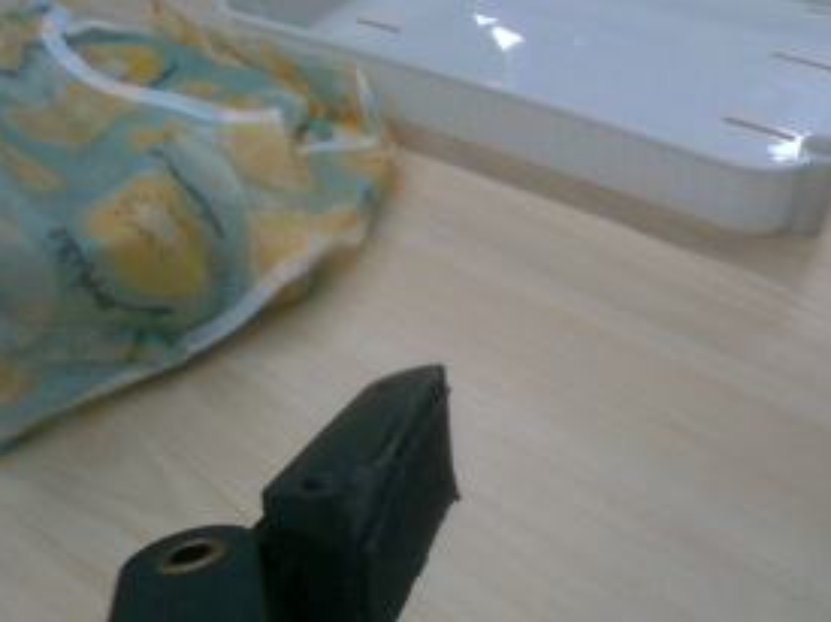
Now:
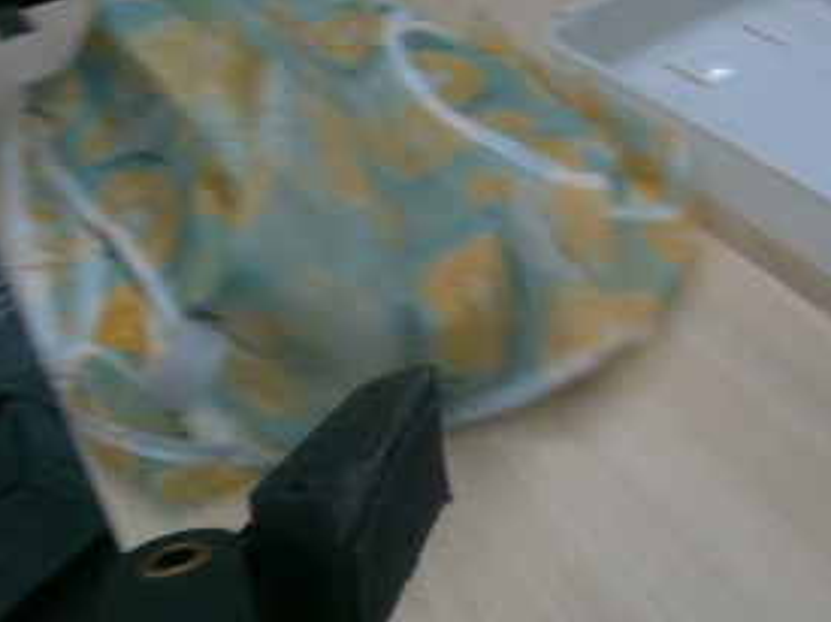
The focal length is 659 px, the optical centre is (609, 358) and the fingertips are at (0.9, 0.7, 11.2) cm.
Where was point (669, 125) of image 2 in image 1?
[350, 62]
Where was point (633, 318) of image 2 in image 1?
[335, 227]
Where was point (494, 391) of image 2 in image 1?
[216, 319]
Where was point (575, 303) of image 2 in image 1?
[270, 222]
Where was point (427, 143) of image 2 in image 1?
[92, 113]
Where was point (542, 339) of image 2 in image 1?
[247, 261]
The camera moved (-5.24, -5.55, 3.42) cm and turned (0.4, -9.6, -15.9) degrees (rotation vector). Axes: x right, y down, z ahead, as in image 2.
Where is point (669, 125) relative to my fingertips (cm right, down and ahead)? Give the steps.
Same point in image 1: (350, 62)
Lens distortion: small
Without the rotation = (350, 62) rotated by (-0.4, 9.6, 15.9) degrees = (555, 37)
Disparity in x = 555 - 669 = -114 px
Pixels from centre = 555 - 609 = -54 px
Depth = (focal length * move right - pixels from centre * move ahead) / disparity = (659 * (-5.24) - (-54) * 3.42) / (-114) = (-3453.16 - (-184.68)) / (-114) = -3268.48 / (-114) = 28.7 cm
Right of the camera = (x - centre x) * depth / focal length = (669 - 609) * 28.7 / 659 = 2.6 cm
Down from the camera = (y - centre y) * depth / focal length = (125 - 358) * 28.7 / 659 = -10.1 cm
From the fingertips = (right, down, depth) - fingertips = (2.6, -10.1, 28.7) - (0.9, 0.7, 11.2) = (1.7, -10.8, 17.5) cm
Would closing now pinch that exact spot? no
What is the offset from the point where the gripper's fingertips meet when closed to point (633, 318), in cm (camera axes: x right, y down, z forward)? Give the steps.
Same point in image 1: (335, 227)
Lens distortion: small
Without the rotation = (335, 227) rotated by (-0.4, 9.6, 15.9) degrees = (499, 186)
Disparity in x = 499 - 633 = -134 px
Pixels from centre = 499 - 609 = -110 px
Depth = (focal length * move right - pixels from centre * move ahead) / disparity = (659 * (-5.24) - (-110) * 3.42) / (-134) = (-3453.16 - (-376.2)) / (-134) = -3076.96 / (-134) = 23.0 cm
Right of the camera = (x - centre x) * depth / focal length = (633 - 609) * 23.0 / 659 = 0.8 cm
Down from the camera = (y - centre y) * depth / focal length = (318 - 358) * 23.0 / 659 = -1.4 cm
From the fingertips = (right, down, depth) - fingertips = (0.8, -1.4, 23.0) - (0.9, 0.7, 11.2) = (-0.1, -2.1, 11.8) cm
Would closing now pinch that exact spot? no
